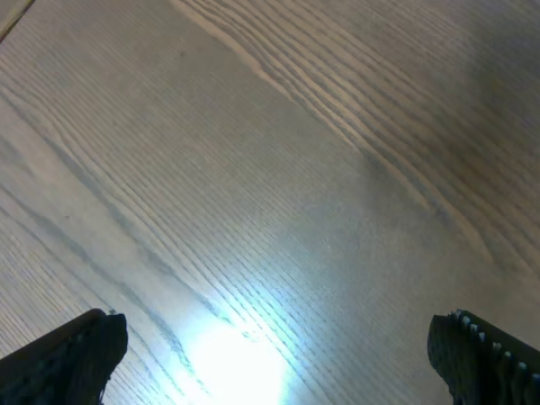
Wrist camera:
Q1. Camera-to-point at (x=350, y=101) range?
A1. 32.4 cm

Q2. Tell me the distance from the viewpoint to the point at (x=243, y=111).
A2. 34.2 cm

Q3. The point at (x=489, y=181) — depth?
A3. 29.5 cm

Q4. How far into the scene is the point at (x=151, y=144), counting from the camera?
A4. 35.7 cm

